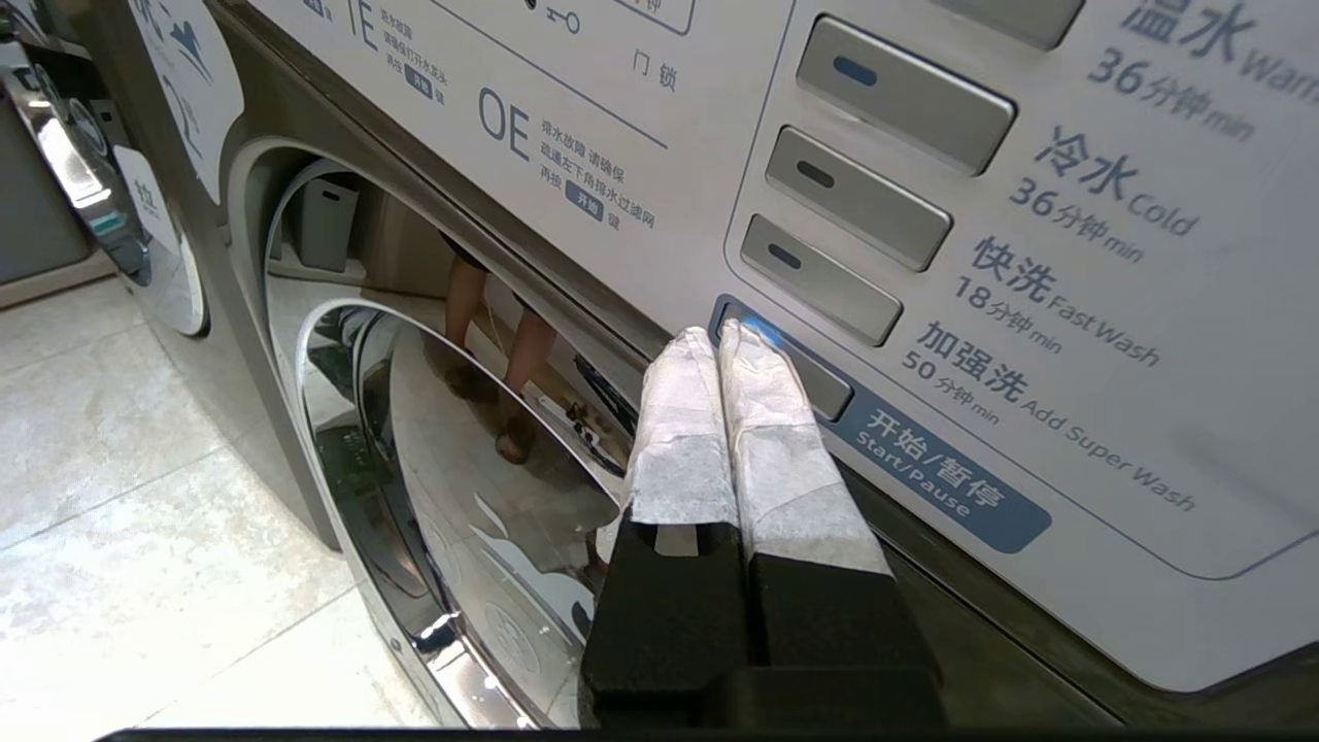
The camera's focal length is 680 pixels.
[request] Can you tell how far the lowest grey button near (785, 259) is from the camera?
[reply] 11.5 centimeters
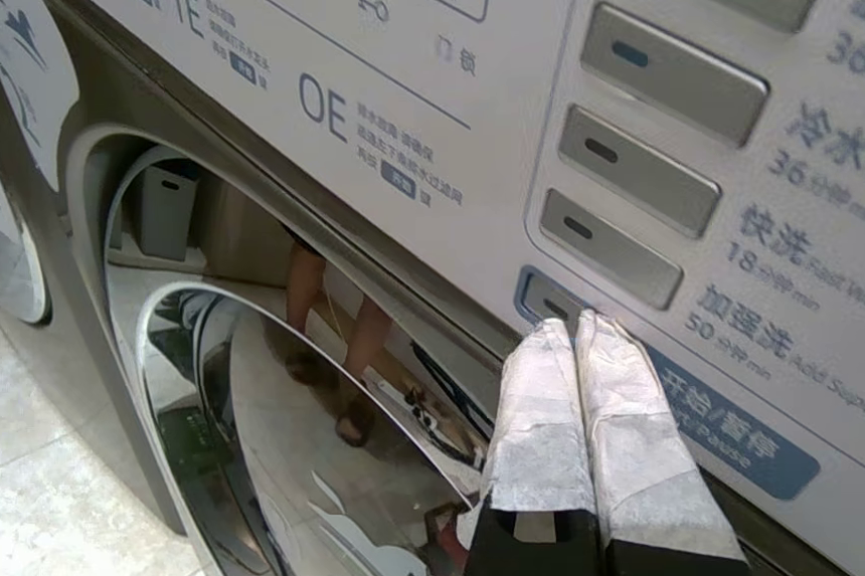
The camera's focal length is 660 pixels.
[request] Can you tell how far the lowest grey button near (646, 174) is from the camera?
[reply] 10.8 centimeters
